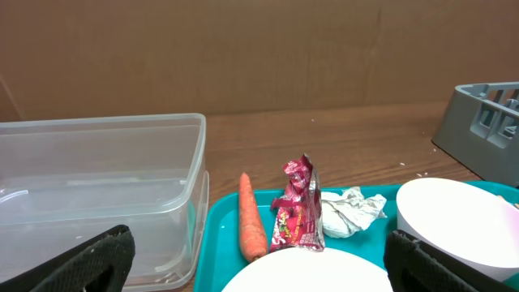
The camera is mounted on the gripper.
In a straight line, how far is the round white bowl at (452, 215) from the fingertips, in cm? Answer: 28.7
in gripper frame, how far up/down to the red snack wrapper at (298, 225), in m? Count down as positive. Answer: 0.137
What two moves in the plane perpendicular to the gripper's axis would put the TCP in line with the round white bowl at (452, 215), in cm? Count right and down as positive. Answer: 21.2, 12.0
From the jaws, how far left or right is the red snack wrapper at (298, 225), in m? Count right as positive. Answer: 0.043
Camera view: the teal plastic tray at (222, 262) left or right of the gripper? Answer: left
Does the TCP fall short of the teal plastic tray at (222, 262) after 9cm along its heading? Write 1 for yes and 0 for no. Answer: 1
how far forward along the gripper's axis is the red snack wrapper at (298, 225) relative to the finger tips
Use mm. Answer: 155
